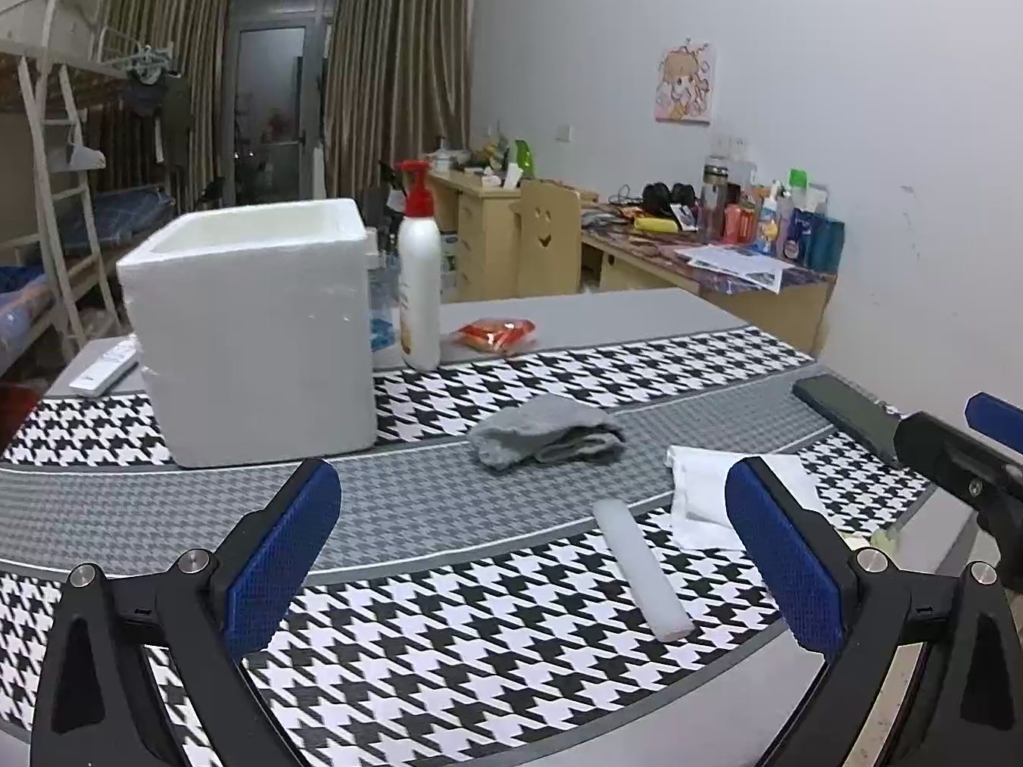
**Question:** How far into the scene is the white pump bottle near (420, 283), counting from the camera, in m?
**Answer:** About 0.417 meters.

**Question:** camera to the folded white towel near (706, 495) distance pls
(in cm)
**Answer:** About 28.5 centimeters.

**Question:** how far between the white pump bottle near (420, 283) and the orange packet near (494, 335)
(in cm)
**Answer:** About 11.2 centimeters.

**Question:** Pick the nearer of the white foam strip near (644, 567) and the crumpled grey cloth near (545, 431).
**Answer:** The white foam strip.

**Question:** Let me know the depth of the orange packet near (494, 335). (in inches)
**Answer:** About 19.6 inches.

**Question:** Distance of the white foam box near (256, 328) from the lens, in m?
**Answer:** About 0.259 meters.

